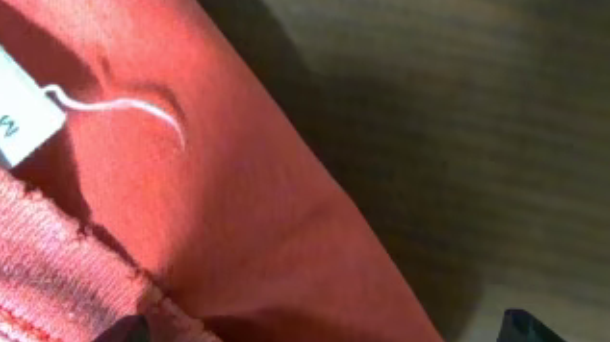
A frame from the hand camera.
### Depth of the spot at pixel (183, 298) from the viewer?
10.9 cm.

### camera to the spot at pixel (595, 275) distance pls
11.7 cm.

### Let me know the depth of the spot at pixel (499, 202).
11.6 cm.

